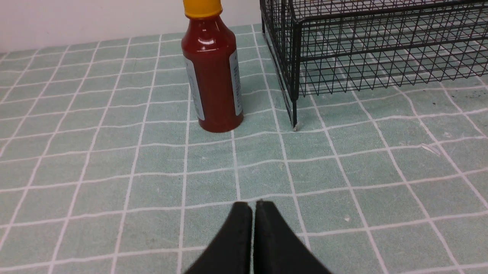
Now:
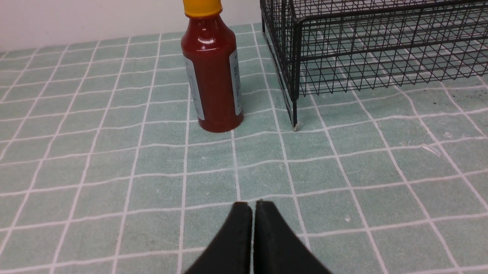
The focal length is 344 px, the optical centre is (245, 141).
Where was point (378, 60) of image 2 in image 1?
[377, 60]
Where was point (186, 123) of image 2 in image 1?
[186, 123]
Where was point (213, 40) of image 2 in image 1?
[213, 41]
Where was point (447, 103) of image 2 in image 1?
[447, 104]
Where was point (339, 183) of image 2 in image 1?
[338, 183]
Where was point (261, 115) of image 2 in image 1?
[261, 115]
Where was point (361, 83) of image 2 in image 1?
[360, 83]
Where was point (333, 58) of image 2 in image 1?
[333, 59]
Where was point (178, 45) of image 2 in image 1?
[178, 45]
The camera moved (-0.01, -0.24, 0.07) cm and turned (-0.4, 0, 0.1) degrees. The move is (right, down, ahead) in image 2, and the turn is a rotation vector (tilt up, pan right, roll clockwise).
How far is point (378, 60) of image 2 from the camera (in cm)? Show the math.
In image 1: (377, 60)
Lens distortion: small
Without the rotation = (377, 60) rotated by (0.4, 0, -0.1) degrees = (377, 57)
Disparity in y = 57 - 60 = -3 px, too small to triangulate
Depth ≈ 44.4 cm
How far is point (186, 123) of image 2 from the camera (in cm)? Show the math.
In image 1: (186, 123)
Lens distortion: small
Without the rotation = (186, 123) rotated by (0.4, 0, -0.1) degrees = (186, 121)
Disparity in y = 121 - 123 = -2 px, too small to triangulate
Depth ≈ 37.8 cm
